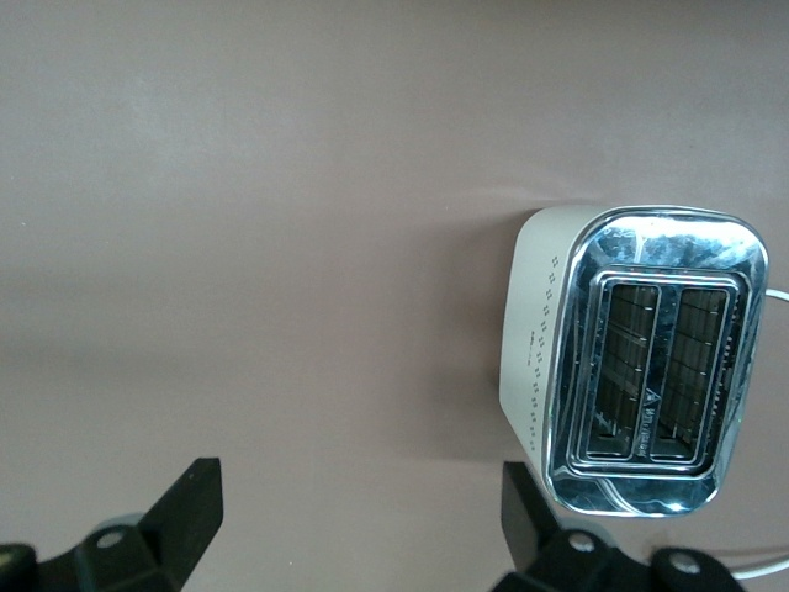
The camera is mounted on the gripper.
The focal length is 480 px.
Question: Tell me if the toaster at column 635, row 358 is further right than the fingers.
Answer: yes

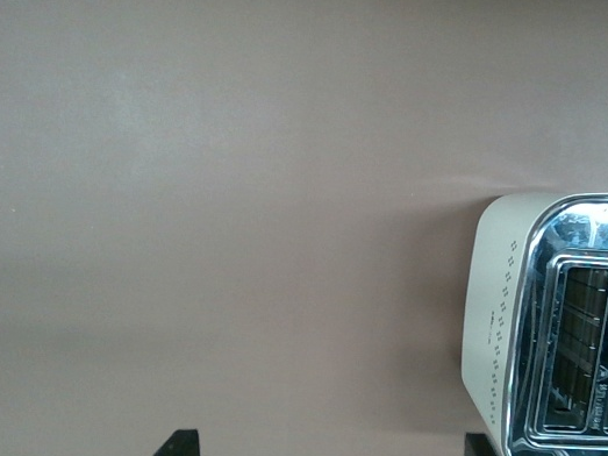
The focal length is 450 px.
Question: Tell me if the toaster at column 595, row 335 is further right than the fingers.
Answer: yes

